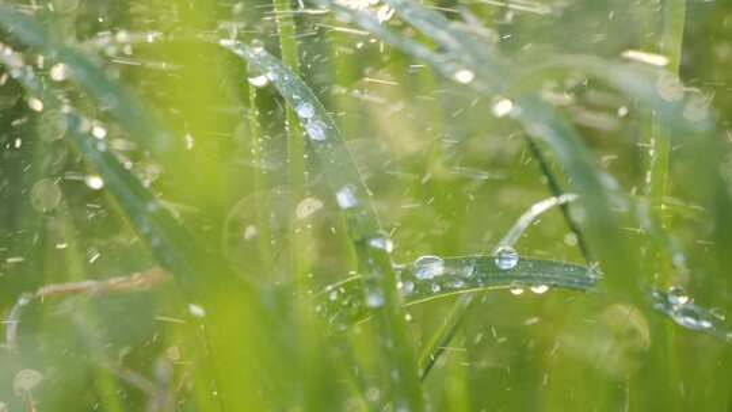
<question>How far from the camera would you say the curved grass blade near (468, 298) is?
A. 247 mm B. 118 mm</question>
<answer>A</answer>
<question>Quick one: point (208, 118) nearer the lens than point (423, 313)?
A. Yes B. No</question>
<answer>A</answer>
<question>Which one's further back, point (725, 218) or the blade of grass with dew near (457, 285)?
A. point (725, 218) B. the blade of grass with dew near (457, 285)</question>
<answer>B</answer>
<question>Quick one: depth of point (117, 317)?
A. 441 mm B. 258 mm C. 151 mm</question>
<answer>B</answer>
<question>I'm wondering how far the curved grass blade near (468, 298) is from the blade of grass with dew near (457, 285). A rough figure will do.</question>
<answer>17 mm.</answer>
<question>Not the pixel distance, the real one: how far is point (208, 118) from point (725, 218)?
A. 122 mm B. 77 mm C. 301 mm D. 191 mm</question>
<answer>B</answer>
